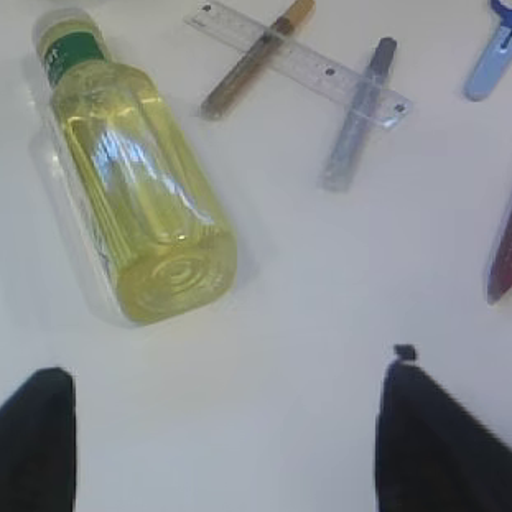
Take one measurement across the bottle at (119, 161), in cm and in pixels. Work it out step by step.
Real span: about 5.7 cm
Endpoints: (77, 179), (182, 135)
Span in the image = sqrt((182 - 77)^2 + (179 - 135)^2) = 114 px
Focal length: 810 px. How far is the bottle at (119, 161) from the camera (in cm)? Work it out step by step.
Distance from the camera = focal length * real span / span in the image = 810 * 5.7 / 114 = 40.5 cm
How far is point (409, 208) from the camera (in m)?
0.449
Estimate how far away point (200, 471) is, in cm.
35.7
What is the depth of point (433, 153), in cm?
47.4
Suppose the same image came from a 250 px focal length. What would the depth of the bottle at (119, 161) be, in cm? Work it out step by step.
Distance from the camera = focal length * real span / span in the image = 250 * 5.7 / 114 = 12.5 cm
